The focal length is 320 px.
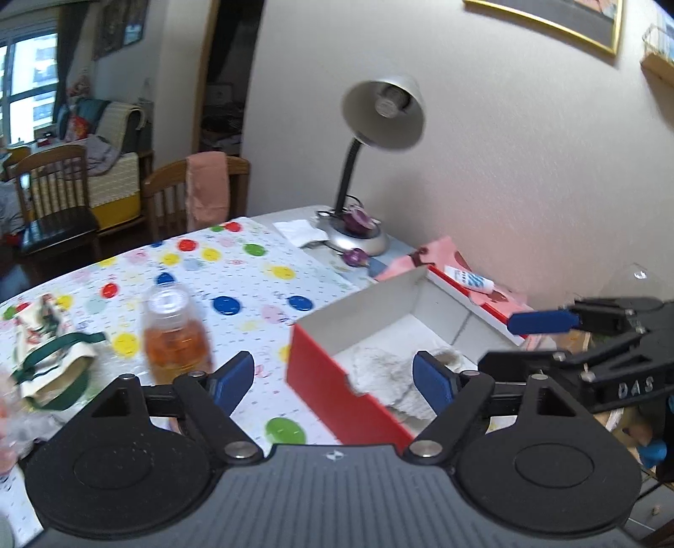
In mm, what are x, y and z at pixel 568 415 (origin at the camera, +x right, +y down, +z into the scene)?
(65, 38, 63)

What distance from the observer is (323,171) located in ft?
2.970

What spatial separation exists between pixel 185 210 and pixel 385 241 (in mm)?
732

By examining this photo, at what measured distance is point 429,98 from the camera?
636 mm

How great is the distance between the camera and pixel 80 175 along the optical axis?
1.157 meters

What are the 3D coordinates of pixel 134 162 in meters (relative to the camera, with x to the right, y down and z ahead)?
(-1.133, -0.663, 1.442)

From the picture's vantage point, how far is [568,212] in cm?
53.2

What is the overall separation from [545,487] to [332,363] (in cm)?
26.0

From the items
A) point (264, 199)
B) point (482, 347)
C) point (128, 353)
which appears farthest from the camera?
point (264, 199)

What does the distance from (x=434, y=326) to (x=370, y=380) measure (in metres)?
0.179

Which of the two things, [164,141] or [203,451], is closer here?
[203,451]

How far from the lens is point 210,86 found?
3.454 m

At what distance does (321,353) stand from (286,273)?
11.42 inches

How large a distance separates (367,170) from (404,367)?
607 mm

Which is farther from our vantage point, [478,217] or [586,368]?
[478,217]

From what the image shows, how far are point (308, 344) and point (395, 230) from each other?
0.589 metres

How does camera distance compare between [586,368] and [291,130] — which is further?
[291,130]

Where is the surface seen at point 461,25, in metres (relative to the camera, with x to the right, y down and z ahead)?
(0.292, -0.580, 0.502)

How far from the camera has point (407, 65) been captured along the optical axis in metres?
0.627

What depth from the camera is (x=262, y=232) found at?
668mm

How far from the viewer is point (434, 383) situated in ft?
0.369

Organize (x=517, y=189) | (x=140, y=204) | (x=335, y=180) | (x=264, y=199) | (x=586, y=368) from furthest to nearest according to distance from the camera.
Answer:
(x=140, y=204) > (x=264, y=199) > (x=335, y=180) > (x=517, y=189) > (x=586, y=368)

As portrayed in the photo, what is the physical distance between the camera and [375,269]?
641mm
